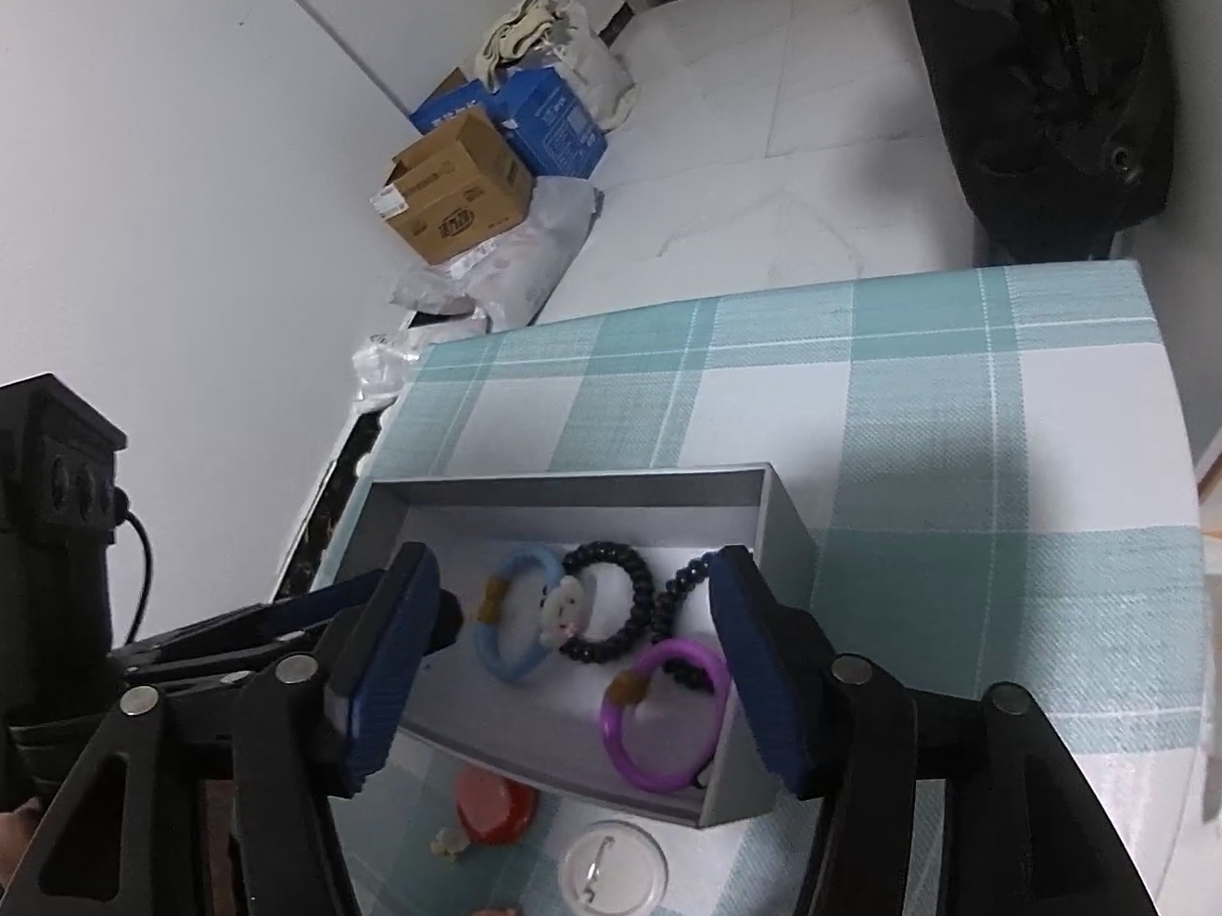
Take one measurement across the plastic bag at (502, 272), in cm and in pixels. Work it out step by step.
Physical span ≈ 40.3 cm
Endpoints: (444, 314), (597, 204)
Span in pixels = √((597 − 444)² + (314 − 204)²) = 188 px
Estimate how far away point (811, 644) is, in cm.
8.0
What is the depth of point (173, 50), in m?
0.751
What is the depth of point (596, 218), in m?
1.218
